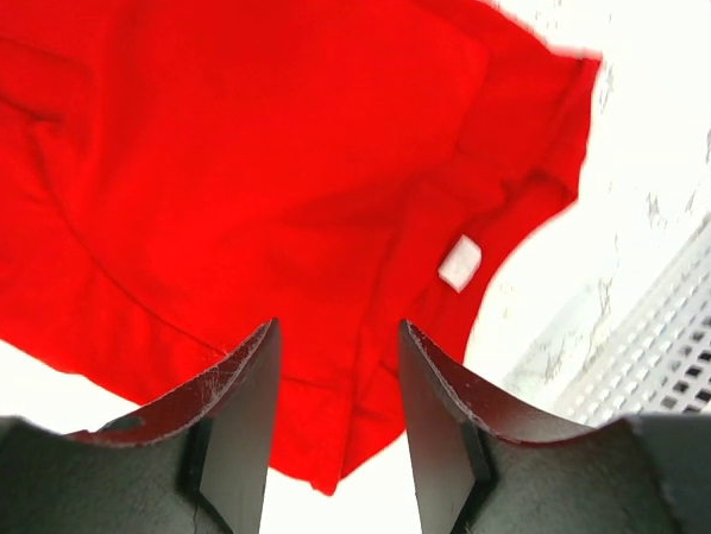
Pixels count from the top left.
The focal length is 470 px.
Q: At which pixel can you see a red cloth, and how far away, in centimeters? If it isn't there, say "not visible".
A: column 228, row 184, 23 cm
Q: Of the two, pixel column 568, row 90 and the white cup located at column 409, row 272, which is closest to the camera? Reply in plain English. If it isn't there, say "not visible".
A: not visible
